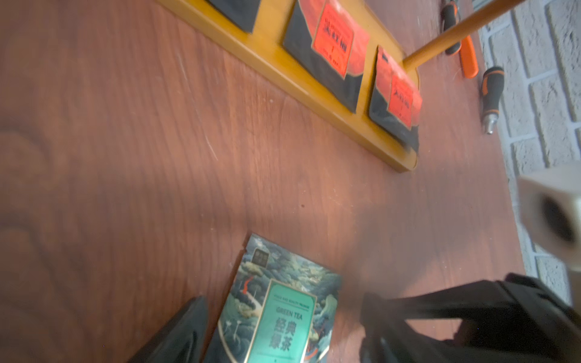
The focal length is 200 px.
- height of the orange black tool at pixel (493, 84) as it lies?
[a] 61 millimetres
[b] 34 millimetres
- [b]
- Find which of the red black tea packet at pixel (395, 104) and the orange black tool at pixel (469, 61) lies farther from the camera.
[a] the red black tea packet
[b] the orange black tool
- [b]
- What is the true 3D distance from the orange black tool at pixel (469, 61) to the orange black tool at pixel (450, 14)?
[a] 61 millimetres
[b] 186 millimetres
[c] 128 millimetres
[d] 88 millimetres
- [d]
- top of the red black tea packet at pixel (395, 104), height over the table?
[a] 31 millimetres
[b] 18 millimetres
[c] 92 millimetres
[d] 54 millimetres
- [b]
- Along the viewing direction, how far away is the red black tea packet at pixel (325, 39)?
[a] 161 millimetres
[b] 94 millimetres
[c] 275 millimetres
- [a]
